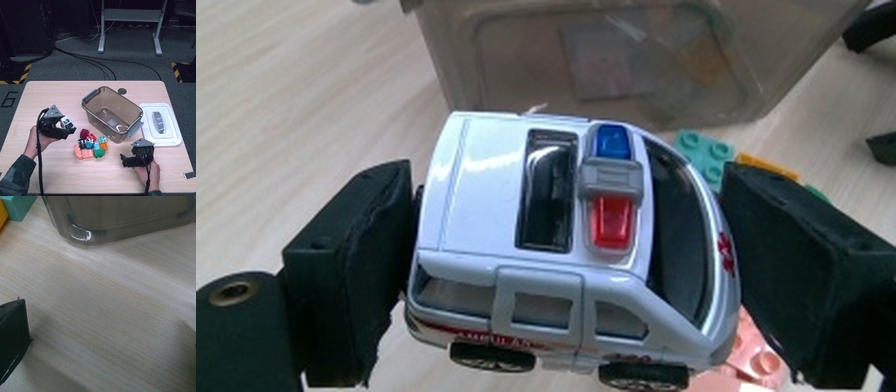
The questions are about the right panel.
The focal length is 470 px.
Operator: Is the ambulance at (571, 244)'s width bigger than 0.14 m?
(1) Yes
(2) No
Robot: (2)
